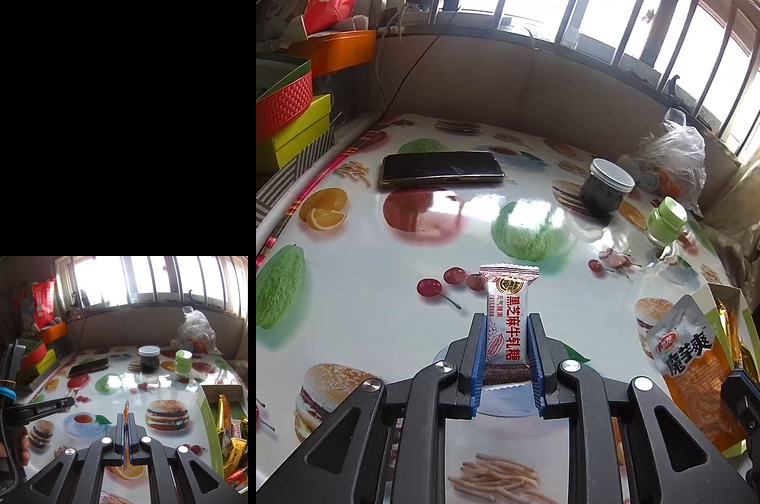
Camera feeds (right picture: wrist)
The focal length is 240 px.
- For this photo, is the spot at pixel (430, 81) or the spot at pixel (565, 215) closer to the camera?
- The spot at pixel (565, 215).
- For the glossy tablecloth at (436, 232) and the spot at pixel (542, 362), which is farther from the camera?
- The glossy tablecloth at (436, 232).
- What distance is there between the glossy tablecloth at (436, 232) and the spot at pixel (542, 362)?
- 7.1 inches.
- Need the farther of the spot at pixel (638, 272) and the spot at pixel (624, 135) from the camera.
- The spot at pixel (624, 135).
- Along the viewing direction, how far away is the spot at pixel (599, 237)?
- 11.4 inches.
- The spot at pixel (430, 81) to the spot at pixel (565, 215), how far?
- 16.0 inches.
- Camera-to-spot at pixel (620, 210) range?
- 14.0 inches.
